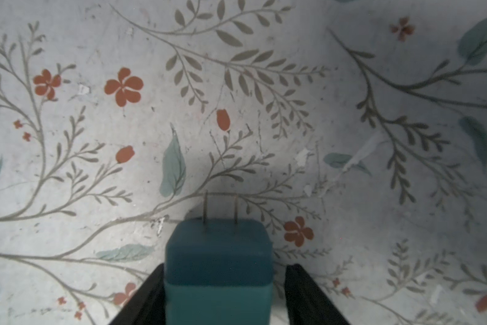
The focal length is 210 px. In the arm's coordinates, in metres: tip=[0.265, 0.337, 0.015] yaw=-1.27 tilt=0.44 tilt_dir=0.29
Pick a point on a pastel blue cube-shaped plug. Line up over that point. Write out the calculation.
Pastel blue cube-shaped plug: pixel (199, 287)
Where the gripper would land: (234, 275)
Error right in the picture ≈ -0.013 m
Error up in the picture ≈ 0.010 m (measured in the arm's xy plane; from this camera angle, the point appears below the landing spot)
Picture right, in the arm's axes = (cos(yaw), sin(yaw)) = (cos(-1.27), sin(-1.27)) = (0.296, -0.955)
Picture up, in the arm's axes = (-sin(yaw), cos(yaw)) = (0.955, 0.296)
Move = error right × picture right + error up × picture up = -0.013 × (0.296, -0.955) + 0.010 × (0.955, 0.296) = (0.006, 0.015) m
New position = tip + move = (0.265, 0.337) + (0.006, 0.015) = (0.271, 0.352) m
Distance to move = √(0.006² + 0.015²) = 0.016 m
Already lined up (within 0.02 m)? 0.016 < 0.02, so yes
